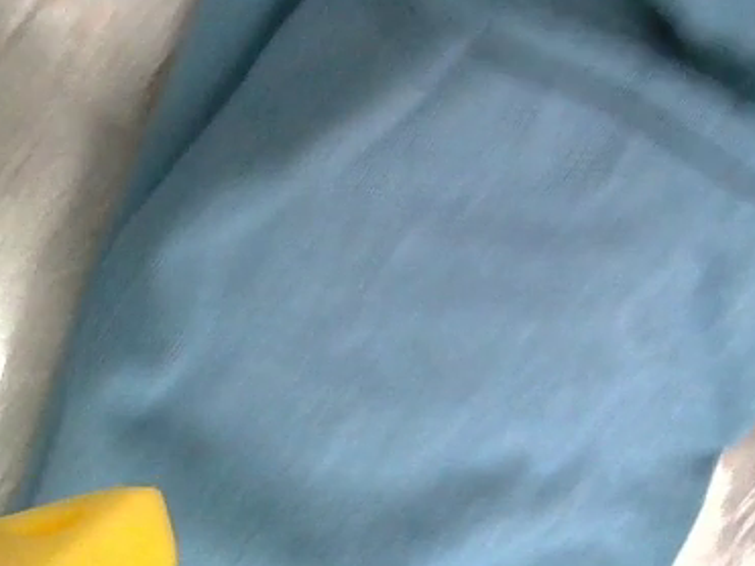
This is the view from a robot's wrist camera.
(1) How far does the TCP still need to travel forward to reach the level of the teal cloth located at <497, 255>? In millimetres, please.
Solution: 63
